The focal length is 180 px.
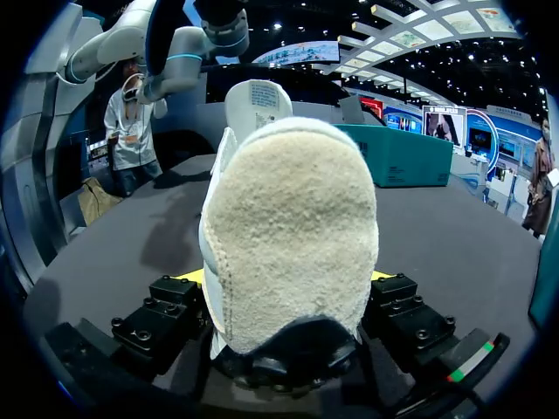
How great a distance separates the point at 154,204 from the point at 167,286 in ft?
1.006

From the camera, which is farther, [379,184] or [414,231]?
[379,184]

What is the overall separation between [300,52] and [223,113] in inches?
141.54

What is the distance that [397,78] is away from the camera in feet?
15.581

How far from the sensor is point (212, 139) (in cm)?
232.8

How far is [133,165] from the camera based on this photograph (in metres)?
0.997

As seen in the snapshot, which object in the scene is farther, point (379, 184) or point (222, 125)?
point (222, 125)

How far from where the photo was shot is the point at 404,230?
8.45 inches

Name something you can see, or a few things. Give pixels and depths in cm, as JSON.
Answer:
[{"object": "shoe", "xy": [293, 236], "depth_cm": 5.0}]

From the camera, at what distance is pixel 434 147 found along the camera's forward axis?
35.6cm

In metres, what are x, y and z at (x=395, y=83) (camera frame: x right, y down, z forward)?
(4.189, -4.425, 4.976)

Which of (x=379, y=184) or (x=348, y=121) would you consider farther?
(x=348, y=121)

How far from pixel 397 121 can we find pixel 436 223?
690.9 centimetres

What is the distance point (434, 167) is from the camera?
0.382 metres

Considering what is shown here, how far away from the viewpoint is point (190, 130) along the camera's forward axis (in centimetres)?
224.1

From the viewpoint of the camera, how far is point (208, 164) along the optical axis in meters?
0.633

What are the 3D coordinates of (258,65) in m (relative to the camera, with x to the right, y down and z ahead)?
(-0.353, -1.948, 2.118)

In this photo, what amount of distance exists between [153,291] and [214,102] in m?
2.719
